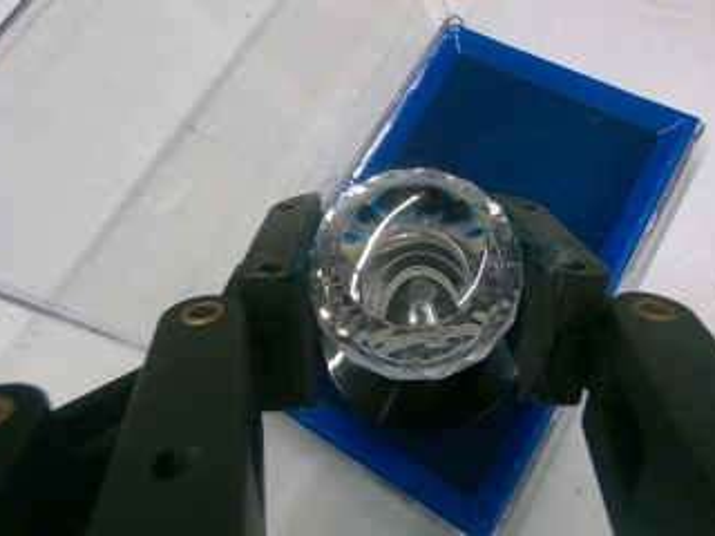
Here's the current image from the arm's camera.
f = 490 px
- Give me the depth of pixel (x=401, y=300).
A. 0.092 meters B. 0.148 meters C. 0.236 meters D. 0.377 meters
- A
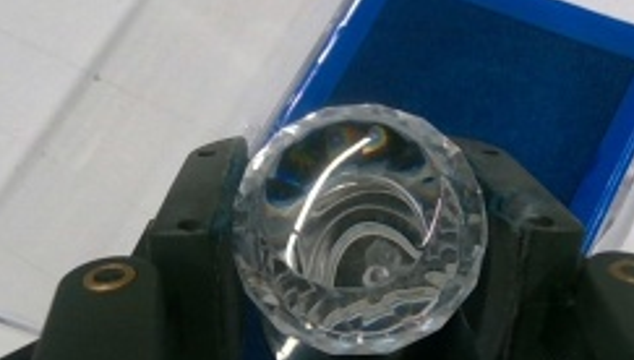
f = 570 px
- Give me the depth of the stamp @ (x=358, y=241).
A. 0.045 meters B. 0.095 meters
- B
